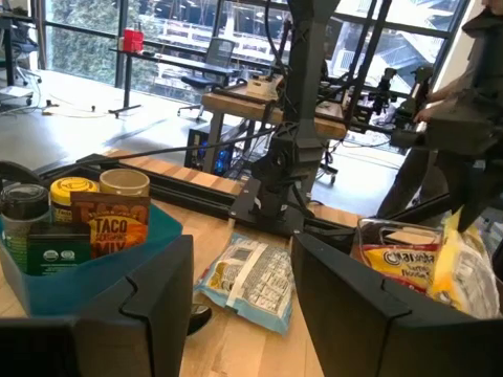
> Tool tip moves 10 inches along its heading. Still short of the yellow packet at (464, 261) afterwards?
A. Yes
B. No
B.
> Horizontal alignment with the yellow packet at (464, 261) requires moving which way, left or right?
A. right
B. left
A.
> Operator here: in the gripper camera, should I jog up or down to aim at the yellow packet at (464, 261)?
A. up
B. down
B.
